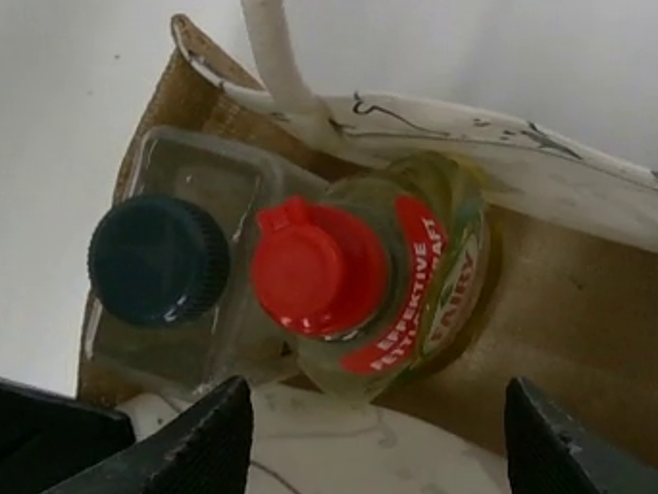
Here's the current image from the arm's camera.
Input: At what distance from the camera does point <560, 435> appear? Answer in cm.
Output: Its depth is about 10.7cm.
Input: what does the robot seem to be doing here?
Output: it looks like it's reaching into a box or basket to pick up a bottle, or has just put one down.
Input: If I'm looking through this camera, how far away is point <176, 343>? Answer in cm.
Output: About 21.4cm from the camera.
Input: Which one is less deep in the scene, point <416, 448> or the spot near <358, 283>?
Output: That would be the spot near <358, 283>.
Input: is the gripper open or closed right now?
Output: it's open, with a wide gap between its two fingers.
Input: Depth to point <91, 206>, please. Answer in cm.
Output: Around 41.3cm.
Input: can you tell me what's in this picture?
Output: a view down past two black gripper fingers into a brown-lined container with a pale patterned rim, holding a red-capped fairy bottle and a clear container with a dark blue-green cap.
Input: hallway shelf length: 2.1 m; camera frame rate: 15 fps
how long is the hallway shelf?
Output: 2.1 m
